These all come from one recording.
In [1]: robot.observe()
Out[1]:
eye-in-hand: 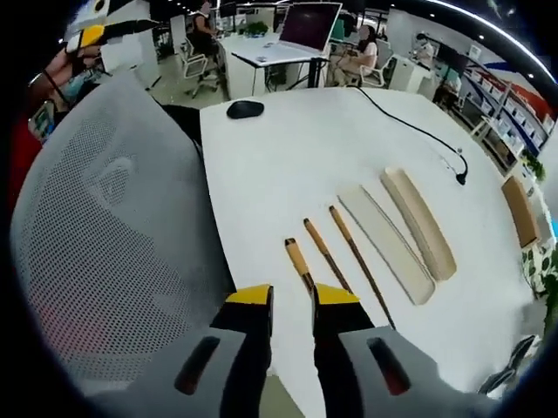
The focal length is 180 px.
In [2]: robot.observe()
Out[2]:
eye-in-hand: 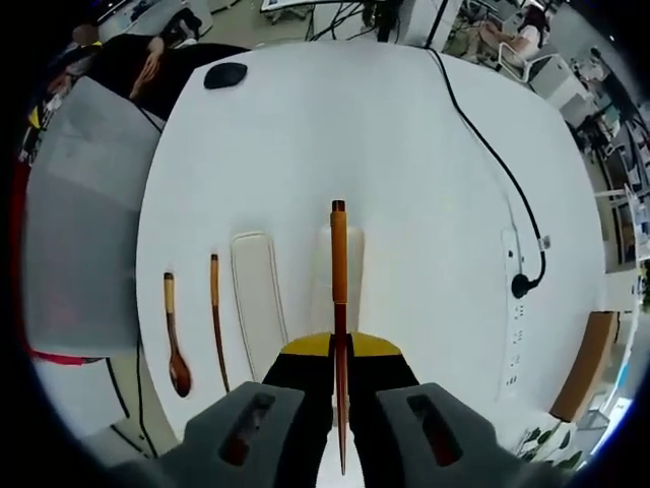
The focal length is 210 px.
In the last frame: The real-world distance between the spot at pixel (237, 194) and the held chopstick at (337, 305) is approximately 21.0 cm.
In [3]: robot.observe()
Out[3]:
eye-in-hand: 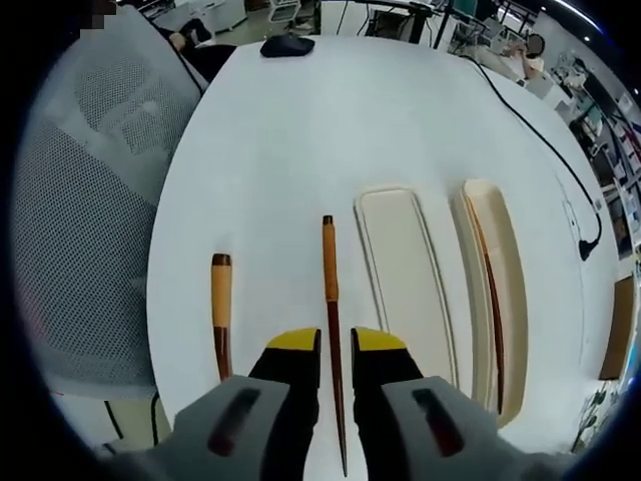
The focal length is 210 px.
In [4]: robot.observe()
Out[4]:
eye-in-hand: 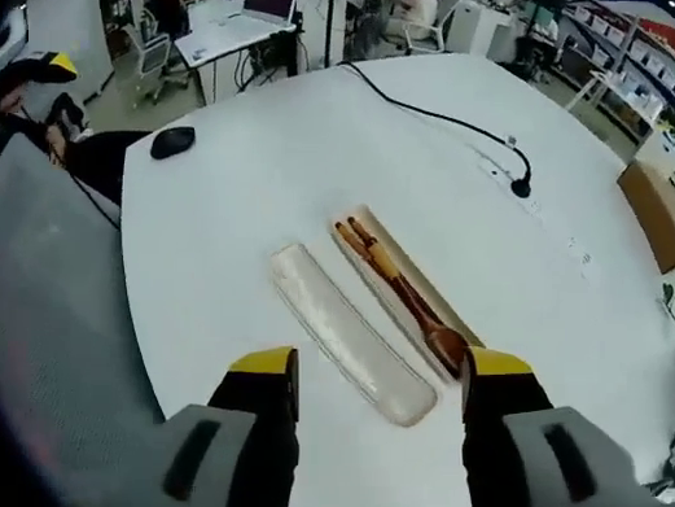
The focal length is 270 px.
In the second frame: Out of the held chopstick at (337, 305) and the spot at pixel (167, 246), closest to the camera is the held chopstick at (337, 305).
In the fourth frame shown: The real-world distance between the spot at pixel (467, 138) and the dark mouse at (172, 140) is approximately 56.1 cm.
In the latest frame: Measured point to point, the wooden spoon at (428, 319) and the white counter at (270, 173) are 29.9 cm apart.
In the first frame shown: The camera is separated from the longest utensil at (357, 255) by 24.5 cm.
